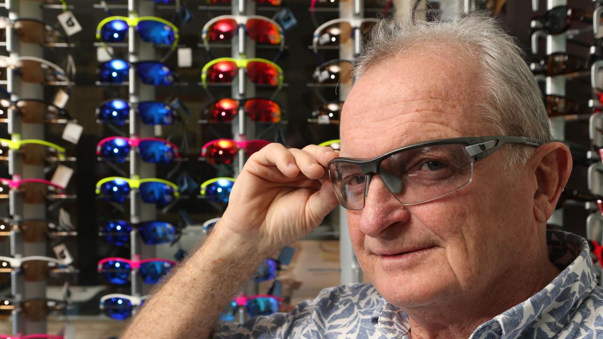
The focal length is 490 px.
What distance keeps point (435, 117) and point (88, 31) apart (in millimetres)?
2419

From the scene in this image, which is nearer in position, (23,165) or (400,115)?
(400,115)

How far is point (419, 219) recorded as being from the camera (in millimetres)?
904

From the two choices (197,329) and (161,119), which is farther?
(161,119)

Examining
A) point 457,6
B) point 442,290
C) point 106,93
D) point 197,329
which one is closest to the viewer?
point 442,290

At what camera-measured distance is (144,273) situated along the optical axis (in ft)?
7.86

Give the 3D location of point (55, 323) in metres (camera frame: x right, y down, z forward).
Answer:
(-1.40, 0.88, 2.79)

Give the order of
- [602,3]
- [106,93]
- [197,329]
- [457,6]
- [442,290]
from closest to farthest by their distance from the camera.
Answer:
[442,290] < [197,329] < [602,3] < [457,6] < [106,93]

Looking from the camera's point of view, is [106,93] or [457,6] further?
[106,93]

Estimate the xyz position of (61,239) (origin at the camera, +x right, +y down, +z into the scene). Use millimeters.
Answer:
(-1310, 383, 2674)

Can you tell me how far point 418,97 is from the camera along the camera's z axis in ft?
3.04

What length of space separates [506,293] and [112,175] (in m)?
2.31

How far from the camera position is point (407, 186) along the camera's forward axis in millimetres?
911

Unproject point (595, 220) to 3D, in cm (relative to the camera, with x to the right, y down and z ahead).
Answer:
(121, 21, 202)

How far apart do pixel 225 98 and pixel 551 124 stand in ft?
4.79

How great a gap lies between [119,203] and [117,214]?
0.22 ft

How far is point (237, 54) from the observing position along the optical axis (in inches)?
93.9

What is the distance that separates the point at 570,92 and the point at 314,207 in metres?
1.77

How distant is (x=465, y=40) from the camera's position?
1.00 m

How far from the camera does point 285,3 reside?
2668 millimetres

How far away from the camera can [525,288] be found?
3.35 ft

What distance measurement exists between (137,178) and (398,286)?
181 cm

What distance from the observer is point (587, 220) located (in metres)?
2.04
